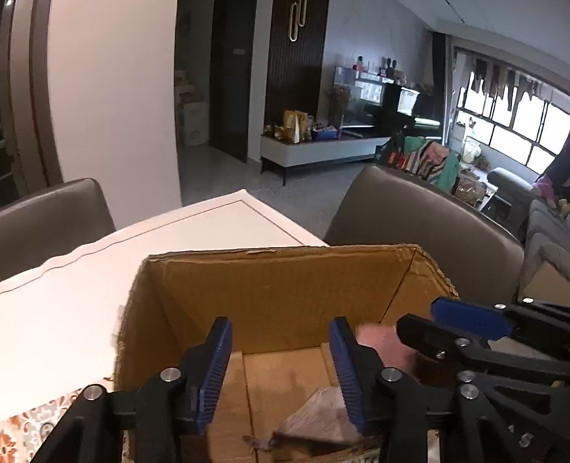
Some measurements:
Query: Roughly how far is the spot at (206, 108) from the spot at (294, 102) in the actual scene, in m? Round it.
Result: 1.29m
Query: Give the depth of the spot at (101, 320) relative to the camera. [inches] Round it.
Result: 11in
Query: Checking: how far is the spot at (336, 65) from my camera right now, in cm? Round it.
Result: 254cm
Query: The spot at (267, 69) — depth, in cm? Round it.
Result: 212cm
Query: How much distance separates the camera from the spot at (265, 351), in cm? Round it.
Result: 27cm
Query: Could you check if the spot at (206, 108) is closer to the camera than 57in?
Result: no
